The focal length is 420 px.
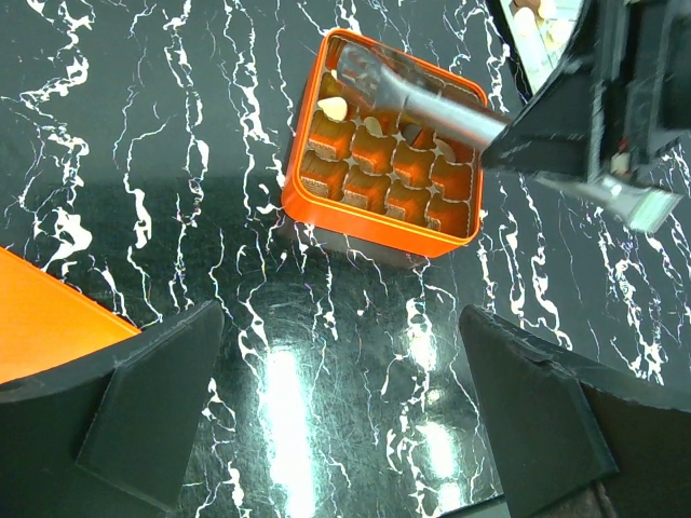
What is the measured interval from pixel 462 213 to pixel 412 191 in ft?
0.178

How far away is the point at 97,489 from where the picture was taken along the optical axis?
0.245 feet

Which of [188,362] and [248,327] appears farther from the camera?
[248,327]

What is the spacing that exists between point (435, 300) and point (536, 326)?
13.0cm

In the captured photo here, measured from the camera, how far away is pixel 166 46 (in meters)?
0.400

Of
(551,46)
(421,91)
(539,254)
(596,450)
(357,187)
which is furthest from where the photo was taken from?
(551,46)

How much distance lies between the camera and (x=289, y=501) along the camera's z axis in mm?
346

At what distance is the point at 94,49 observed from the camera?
37.6 cm

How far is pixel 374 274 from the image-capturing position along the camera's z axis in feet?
1.372

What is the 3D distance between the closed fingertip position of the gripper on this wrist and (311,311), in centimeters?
24.3

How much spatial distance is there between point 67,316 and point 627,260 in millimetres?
624

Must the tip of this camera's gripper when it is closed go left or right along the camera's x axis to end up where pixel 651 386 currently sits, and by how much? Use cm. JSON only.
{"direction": "right", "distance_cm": 5.9}

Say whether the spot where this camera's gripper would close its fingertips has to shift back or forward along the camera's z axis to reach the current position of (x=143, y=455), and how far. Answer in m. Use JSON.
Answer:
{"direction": "back", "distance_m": 0.058}

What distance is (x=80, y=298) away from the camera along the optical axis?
319mm

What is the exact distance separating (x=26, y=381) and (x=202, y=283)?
0.963ft

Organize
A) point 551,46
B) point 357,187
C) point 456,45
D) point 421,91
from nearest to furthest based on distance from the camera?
point 421,91
point 357,187
point 456,45
point 551,46

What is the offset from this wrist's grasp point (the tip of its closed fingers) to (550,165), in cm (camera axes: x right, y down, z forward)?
(12.3, -7.7, 10.0)

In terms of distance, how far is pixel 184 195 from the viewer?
37.3 centimetres

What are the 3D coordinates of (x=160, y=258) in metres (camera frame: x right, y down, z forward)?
(-0.158, -0.004, 0.355)

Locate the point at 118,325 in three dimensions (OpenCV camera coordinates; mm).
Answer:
(-178, 48, 324)

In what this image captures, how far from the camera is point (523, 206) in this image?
50.5cm

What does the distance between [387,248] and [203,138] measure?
0.206 metres

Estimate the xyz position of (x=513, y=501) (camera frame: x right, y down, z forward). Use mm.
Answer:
(43, 62, 108)

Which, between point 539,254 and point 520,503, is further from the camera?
point 539,254

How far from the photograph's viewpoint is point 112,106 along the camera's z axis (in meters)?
0.370

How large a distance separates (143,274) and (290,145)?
185mm

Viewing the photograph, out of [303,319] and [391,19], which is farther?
[391,19]
